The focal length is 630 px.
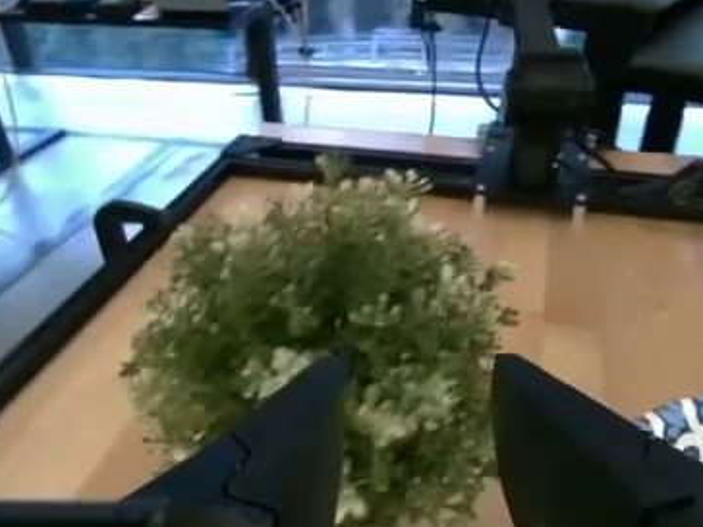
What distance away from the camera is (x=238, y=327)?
245 millimetres

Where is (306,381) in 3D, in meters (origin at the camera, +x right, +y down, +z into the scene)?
(-0.007, 0.017, 0.091)

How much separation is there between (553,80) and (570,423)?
57.4 cm

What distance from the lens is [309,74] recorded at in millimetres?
3122

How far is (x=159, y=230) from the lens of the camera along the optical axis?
62.3 centimetres

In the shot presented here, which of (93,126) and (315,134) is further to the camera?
(93,126)

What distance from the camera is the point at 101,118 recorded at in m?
3.108

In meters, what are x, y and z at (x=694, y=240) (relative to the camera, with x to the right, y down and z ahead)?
(0.333, -0.023, 0.598)

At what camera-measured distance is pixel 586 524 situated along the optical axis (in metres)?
0.068

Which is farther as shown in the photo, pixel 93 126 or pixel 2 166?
pixel 93 126

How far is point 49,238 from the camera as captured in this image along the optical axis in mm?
2220

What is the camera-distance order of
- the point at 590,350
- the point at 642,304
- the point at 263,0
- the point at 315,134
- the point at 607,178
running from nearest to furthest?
the point at 590,350
the point at 642,304
the point at 607,178
the point at 315,134
the point at 263,0

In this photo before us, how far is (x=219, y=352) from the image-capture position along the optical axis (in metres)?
0.248

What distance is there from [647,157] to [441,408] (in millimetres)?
628

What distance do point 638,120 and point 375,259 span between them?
0.838 metres

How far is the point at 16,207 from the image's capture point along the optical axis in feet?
7.924

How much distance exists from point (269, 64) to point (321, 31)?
47.30 inches
